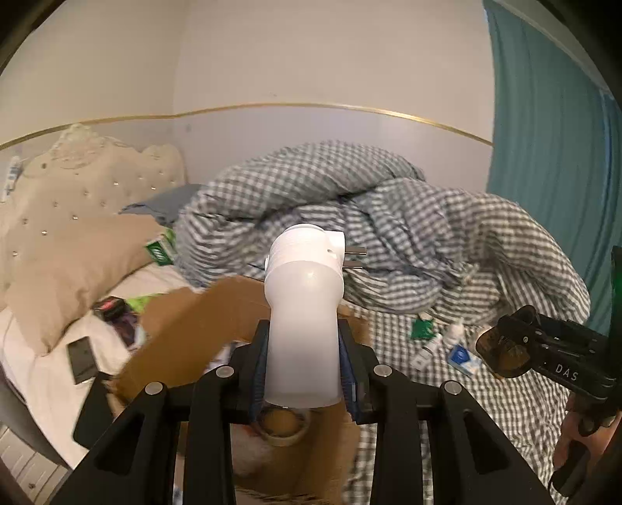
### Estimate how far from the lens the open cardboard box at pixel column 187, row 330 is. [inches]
12 in

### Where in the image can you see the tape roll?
column 282, row 427

